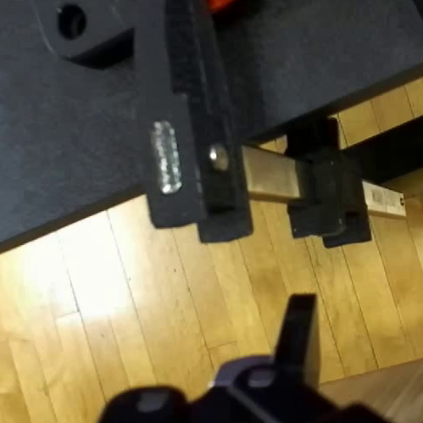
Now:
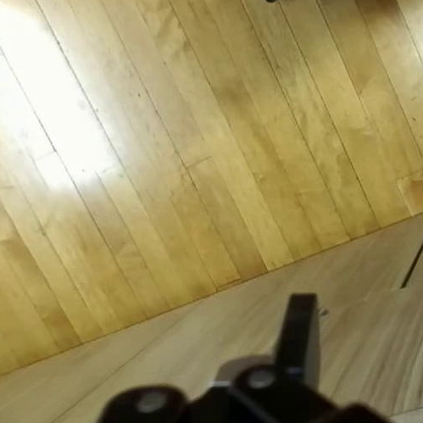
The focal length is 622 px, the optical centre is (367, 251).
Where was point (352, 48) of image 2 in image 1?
[395, 258]
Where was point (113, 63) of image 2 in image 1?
[155, 236]
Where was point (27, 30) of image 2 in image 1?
hidden
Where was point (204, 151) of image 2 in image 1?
[230, 335]
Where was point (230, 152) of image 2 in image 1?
[256, 340]
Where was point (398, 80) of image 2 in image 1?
out of view
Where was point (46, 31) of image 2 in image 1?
hidden
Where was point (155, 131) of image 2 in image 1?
[183, 308]
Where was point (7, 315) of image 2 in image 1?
out of view
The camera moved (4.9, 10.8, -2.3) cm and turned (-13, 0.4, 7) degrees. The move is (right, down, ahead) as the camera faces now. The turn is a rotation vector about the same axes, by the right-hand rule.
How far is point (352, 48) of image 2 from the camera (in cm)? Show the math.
Match in image 1: (395, 258)
Lens distortion: small
Corrected for the turn = (395, 258) rotated by (13, -0.4, -7) degrees = (383, 112)
Disparity in y = 112 - 48 = 64 px
Pixels from centre = 112 - 251 = -139 px
Depth = (focal length * move down - pixels from centre * move ahead) / disparity = (622 * 10.8 - (-139) * (-2.3)) / 64 = (6717.6 - 319.7) / 64 = 6397.9 / 64 = 100.0 cm
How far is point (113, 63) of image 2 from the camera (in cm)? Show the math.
Match in image 1: (155, 236)
Lens distortion: small
Corrected for the turn = (155, 236) rotated by (13, -0.4, -7) degrees = (135, 119)
Disparity in y = 119 - 63 = 56 px
Pixels from centre = 119 - 251 = -132 px
Depth = (focal length * move down - pixels from centre * move ahead) / disparity = (622 * 10.8 - (-132) * (-2.3)) / 56 = (6717.6 - 303.6) / 56 = 6414 / 56 = 114.5 cm
